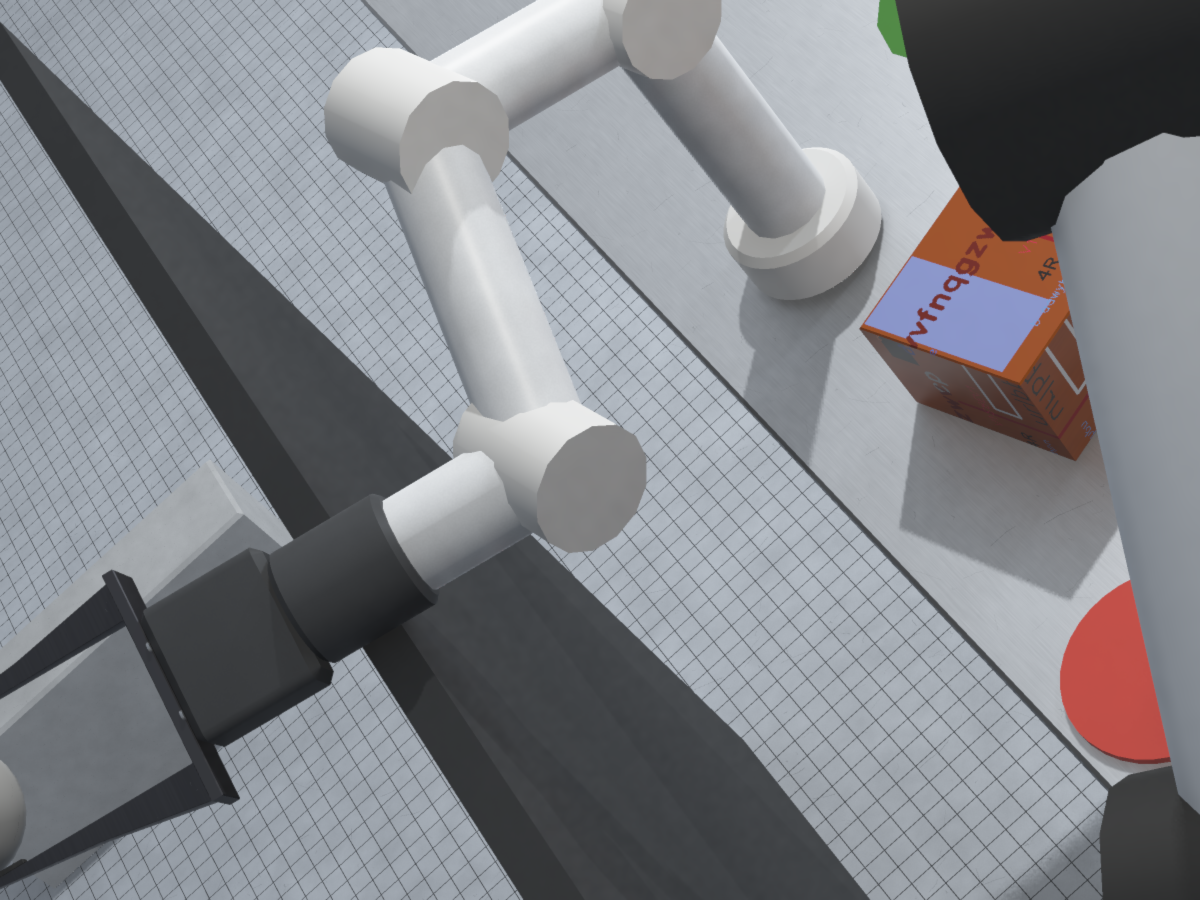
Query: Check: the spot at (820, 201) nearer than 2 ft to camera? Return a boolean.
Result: false
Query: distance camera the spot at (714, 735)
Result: approx. 6.7 ft
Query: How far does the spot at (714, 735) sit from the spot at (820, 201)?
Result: approx. 2.7 ft
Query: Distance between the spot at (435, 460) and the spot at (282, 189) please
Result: approx. 4.4 ft
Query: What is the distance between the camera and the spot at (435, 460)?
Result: approx. 6.0 ft
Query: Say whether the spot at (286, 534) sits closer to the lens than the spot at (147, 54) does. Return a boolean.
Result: true
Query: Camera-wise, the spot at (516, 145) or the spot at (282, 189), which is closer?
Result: the spot at (516, 145)
